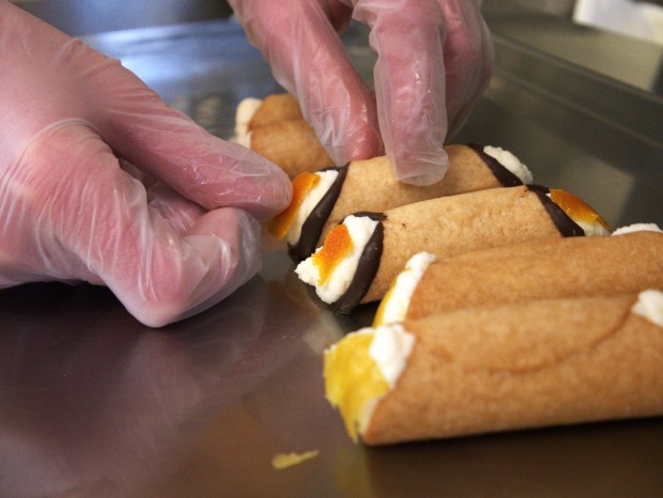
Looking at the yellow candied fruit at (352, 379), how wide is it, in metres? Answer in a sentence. Side to side, the width of the yellow candied fruit at (352, 379) is about 0.013 m.
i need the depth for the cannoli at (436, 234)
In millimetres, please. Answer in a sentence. In camera coordinates, the cannoli at (436, 234) has a depth of 286 mm.
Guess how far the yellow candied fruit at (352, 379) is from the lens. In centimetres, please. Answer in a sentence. The yellow candied fruit at (352, 379) has a depth from the camera of 23.4 cm.
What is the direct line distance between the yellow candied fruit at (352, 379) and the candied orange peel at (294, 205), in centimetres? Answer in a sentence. The real-world distance between the yellow candied fruit at (352, 379) and the candied orange peel at (294, 205) is approximately 8.5 cm.
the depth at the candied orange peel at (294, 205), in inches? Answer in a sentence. The candied orange peel at (294, 205) is at a depth of 12.1 in.
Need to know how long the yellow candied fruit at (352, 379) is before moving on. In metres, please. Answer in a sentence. The overall length of the yellow candied fruit at (352, 379) works out to 0.023 m.
